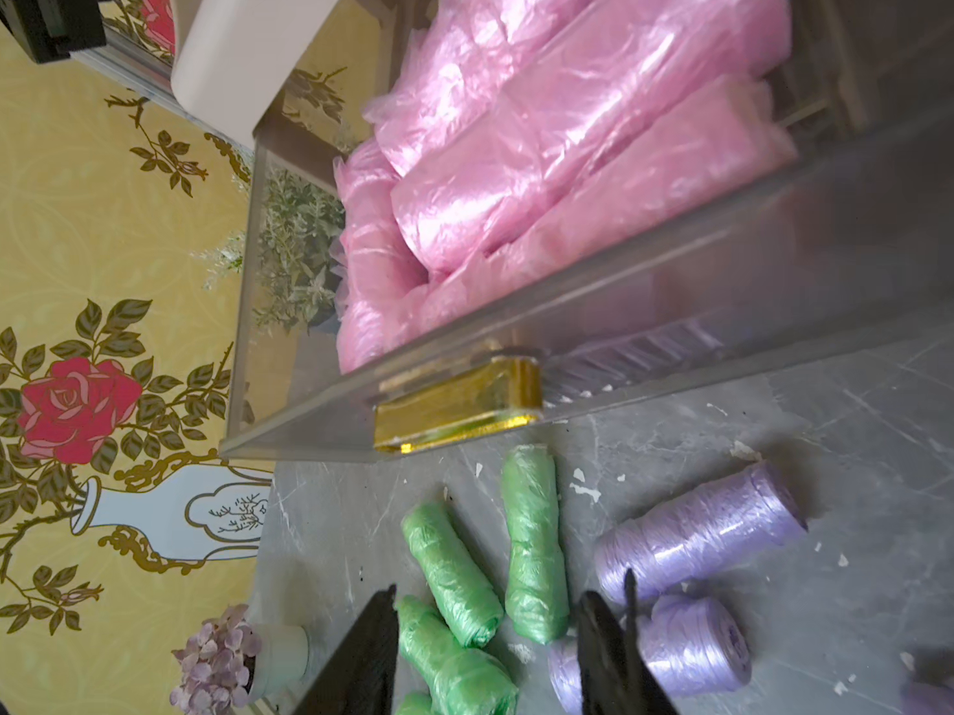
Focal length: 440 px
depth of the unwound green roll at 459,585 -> 30.4 cm
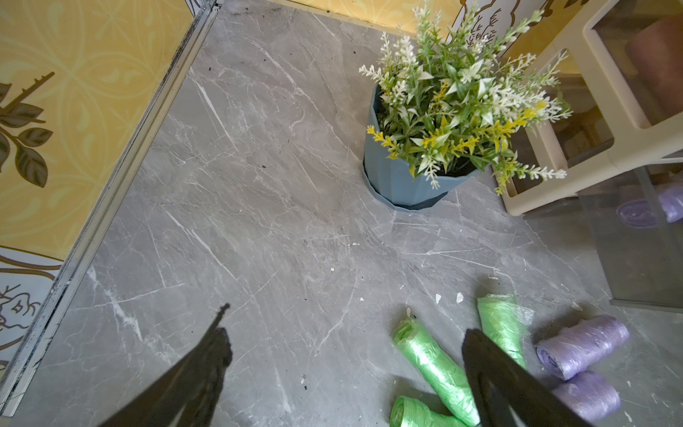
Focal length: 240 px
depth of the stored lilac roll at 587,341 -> 27.6 cm
